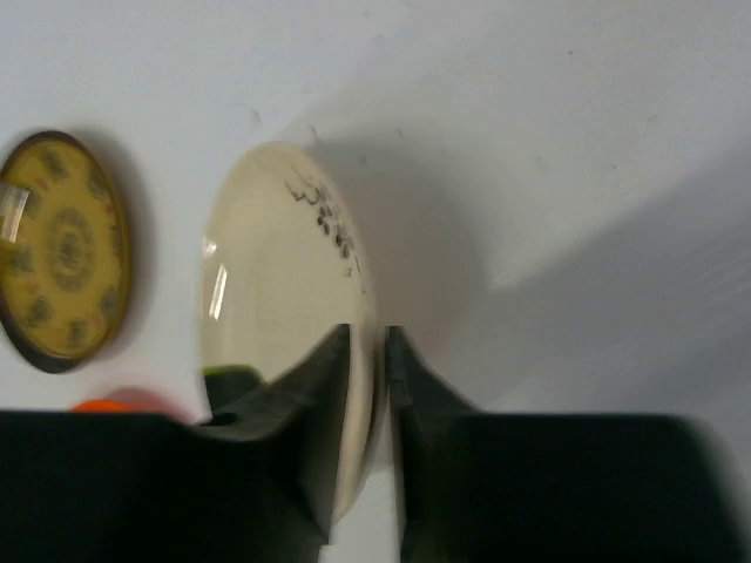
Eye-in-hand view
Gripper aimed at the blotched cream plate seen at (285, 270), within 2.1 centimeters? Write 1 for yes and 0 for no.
0
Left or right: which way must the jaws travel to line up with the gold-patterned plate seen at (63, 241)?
left
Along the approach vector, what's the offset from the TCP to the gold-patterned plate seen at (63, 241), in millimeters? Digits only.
125
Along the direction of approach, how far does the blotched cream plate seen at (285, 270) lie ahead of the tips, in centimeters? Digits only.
5.2
